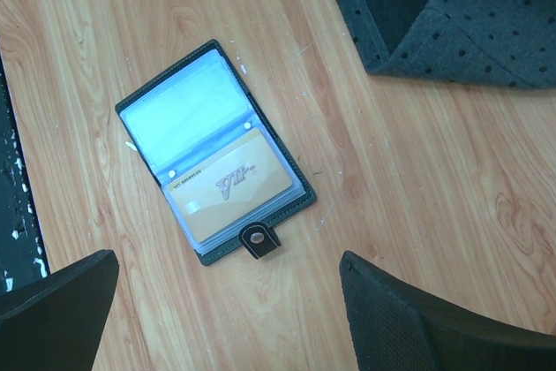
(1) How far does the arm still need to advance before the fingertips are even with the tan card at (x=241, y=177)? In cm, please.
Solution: 12.4 cm ahead.
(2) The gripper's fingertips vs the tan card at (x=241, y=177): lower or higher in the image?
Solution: In the image, the gripper's fingertips appear lower than the tan card at (x=241, y=177).
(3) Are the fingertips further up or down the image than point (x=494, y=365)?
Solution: The fingertips are further up in the image.
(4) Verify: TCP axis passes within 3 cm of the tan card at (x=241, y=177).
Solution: no
